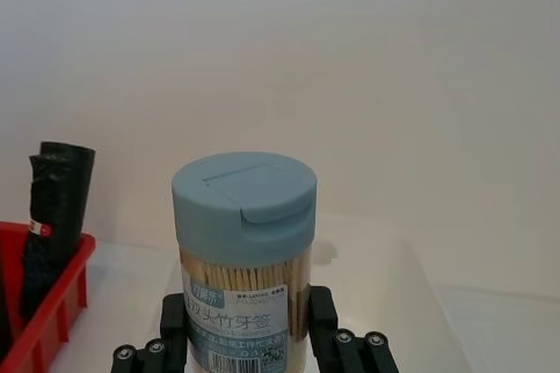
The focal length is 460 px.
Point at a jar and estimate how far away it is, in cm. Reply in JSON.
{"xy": [245, 205], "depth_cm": 12.8}
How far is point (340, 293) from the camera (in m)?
0.453
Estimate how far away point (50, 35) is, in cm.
45.8
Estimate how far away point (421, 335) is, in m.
0.345
